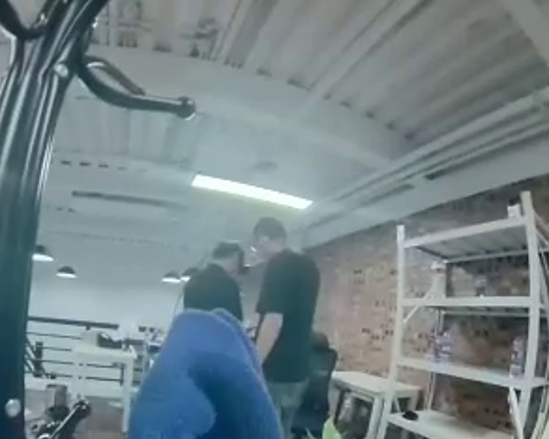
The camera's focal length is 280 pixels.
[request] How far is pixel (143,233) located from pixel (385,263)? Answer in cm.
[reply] approx. 327 cm
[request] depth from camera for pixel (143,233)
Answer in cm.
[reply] approx. 406 cm
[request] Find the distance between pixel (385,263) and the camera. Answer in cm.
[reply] approx. 316 cm
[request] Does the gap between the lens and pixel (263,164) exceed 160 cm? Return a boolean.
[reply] true
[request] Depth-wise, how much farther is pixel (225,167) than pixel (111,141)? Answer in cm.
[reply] approx. 67 cm
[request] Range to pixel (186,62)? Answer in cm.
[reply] approx. 202 cm
